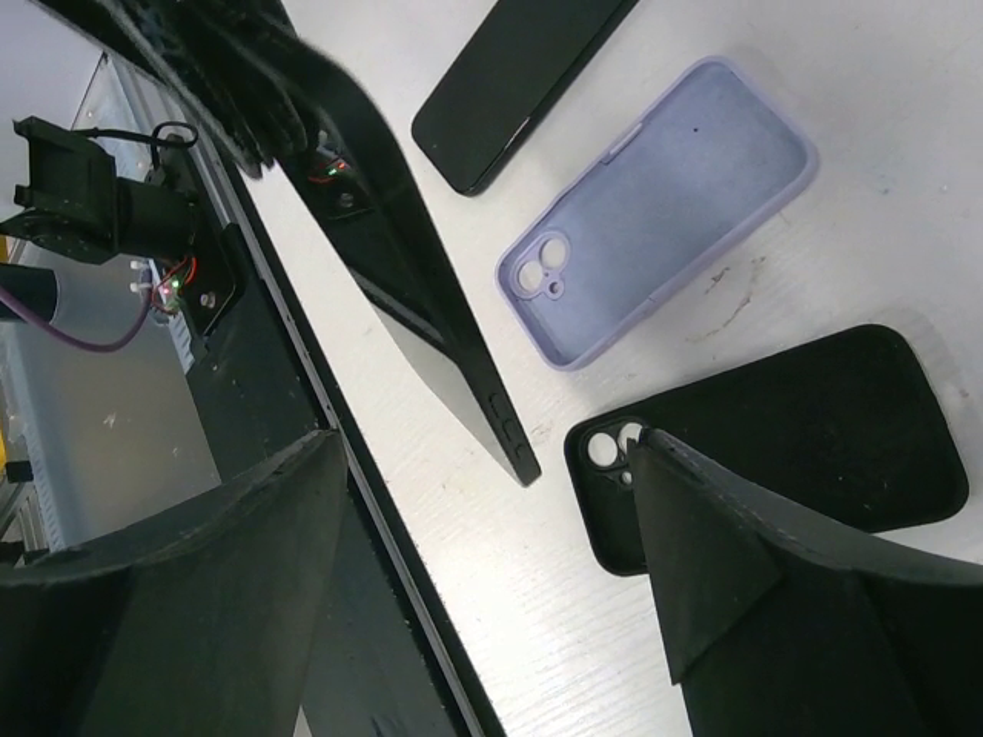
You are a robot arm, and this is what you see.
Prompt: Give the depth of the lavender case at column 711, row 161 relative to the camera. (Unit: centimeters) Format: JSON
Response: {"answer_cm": 26.5}

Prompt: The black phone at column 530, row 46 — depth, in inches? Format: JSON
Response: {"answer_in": 12.5}

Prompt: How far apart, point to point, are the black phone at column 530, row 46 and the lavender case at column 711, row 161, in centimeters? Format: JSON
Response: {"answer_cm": 12.4}

